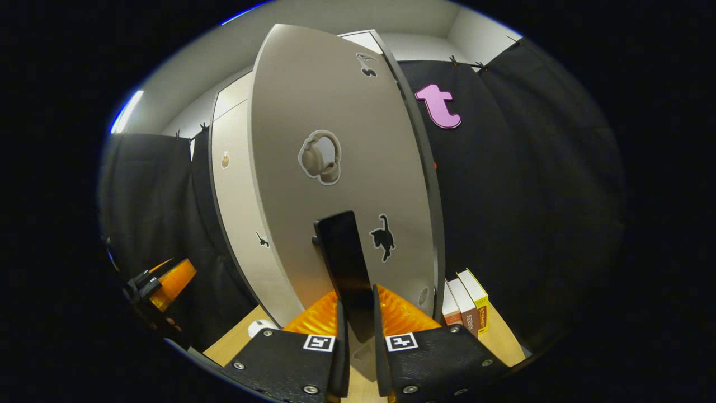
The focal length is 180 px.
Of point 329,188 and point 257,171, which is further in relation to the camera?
point 329,188

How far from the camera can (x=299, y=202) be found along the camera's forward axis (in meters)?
0.14

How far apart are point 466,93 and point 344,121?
0.89 m

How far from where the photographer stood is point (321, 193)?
14.8 cm

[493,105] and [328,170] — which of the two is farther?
[493,105]

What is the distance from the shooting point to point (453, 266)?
76.2cm

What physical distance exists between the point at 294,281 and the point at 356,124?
0.602ft

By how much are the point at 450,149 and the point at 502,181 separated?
30.4 centimetres

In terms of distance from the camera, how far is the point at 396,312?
9.9 centimetres

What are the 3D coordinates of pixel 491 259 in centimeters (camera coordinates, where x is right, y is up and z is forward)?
(67.0, -30.8, 68.8)

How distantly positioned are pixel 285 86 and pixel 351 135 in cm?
9.1

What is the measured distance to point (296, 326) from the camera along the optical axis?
3.16 inches

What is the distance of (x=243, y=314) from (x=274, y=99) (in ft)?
3.98

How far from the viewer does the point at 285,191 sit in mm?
127

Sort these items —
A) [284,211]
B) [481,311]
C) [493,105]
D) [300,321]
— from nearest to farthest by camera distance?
1. [300,321]
2. [284,211]
3. [481,311]
4. [493,105]

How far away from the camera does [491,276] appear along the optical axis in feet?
2.26

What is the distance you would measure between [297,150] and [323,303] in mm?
138

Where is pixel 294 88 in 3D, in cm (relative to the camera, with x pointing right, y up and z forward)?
(-6.2, 12.7, 12.8)

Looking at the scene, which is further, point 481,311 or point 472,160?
point 472,160

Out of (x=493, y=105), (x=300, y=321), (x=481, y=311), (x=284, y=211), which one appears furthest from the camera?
(x=493, y=105)

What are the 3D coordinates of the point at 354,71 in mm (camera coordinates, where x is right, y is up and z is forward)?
(-6, 206, 178)

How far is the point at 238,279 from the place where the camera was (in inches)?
26.38

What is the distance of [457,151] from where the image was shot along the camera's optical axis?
0.68 m
